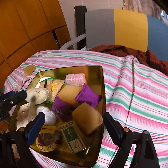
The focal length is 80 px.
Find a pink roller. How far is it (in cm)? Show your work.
Pixel: (75, 78)
Endpoints: (65, 80), (85, 79)
Apparent size = √((85 − 65)² + (80 − 79)²) = 20 px
True size ≈ 6.9 cm
Distance = focal length × true size / apparent size = 80 × 6.9 / 20 = 27.6 cm
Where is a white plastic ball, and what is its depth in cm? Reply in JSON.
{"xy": [47, 115], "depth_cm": 19.6}
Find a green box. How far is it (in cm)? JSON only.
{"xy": [72, 138], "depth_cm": 14.4}
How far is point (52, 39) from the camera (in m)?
1.029
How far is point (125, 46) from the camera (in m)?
0.625
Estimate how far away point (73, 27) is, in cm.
110.1
